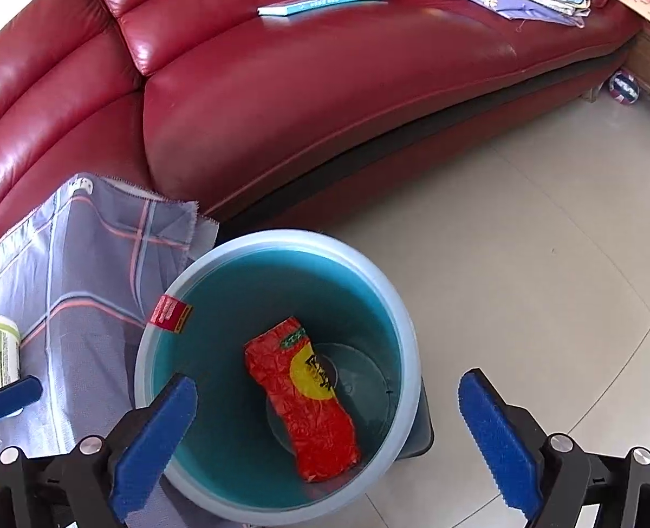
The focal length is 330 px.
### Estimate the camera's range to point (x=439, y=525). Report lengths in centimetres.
43.7 cm.

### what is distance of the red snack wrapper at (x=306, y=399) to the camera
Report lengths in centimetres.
It's roughly 34.7 cm from the lens.

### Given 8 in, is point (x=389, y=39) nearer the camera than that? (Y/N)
N

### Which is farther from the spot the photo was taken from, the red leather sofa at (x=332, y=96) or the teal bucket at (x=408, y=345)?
My answer is the red leather sofa.

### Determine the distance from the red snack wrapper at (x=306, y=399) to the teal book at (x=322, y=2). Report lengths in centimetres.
Around 79.4 cm, point to point.

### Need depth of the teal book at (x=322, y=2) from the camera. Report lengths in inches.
Maybe 23.4 in.

